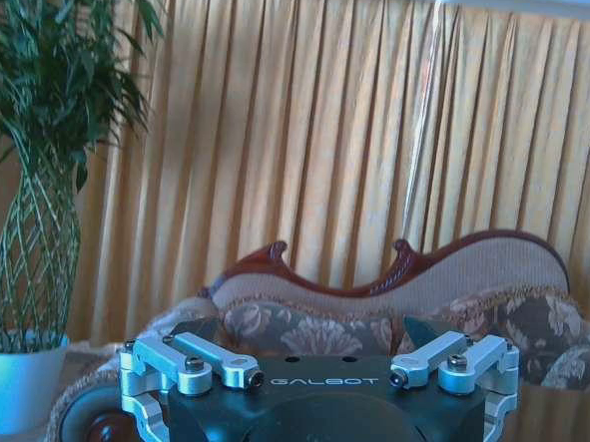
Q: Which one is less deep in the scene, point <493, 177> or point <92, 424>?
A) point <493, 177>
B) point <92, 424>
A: B) point <92, 424>
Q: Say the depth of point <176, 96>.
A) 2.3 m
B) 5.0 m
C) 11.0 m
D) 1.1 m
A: A) 2.3 m
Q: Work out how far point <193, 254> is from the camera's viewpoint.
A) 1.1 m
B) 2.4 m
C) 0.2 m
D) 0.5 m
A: B) 2.4 m
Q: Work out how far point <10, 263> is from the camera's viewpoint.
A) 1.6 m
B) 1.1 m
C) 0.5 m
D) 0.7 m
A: A) 1.6 m
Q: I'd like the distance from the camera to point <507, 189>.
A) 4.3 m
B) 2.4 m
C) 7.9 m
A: B) 2.4 m
